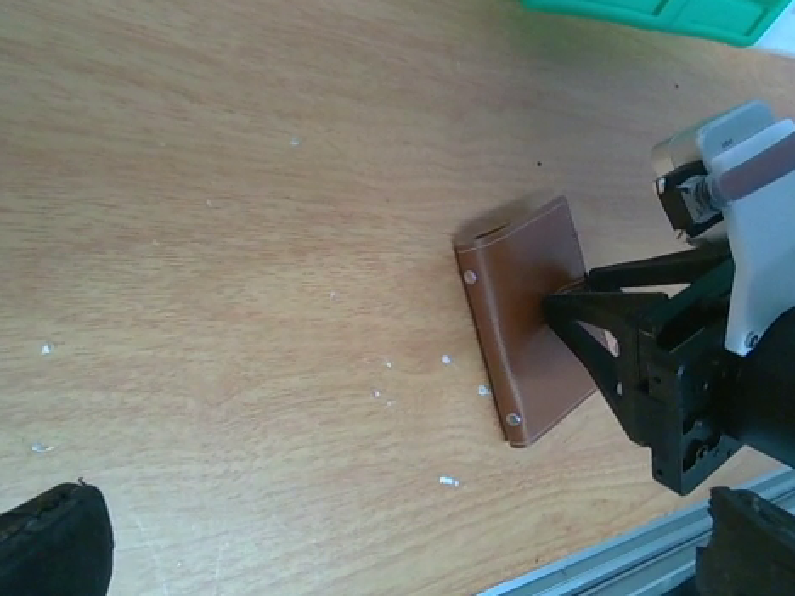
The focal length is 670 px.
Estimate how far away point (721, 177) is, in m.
0.21
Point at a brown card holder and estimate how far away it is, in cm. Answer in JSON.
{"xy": [518, 255], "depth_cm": 31.7}
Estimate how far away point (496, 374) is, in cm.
31.7
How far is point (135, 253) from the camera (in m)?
0.22
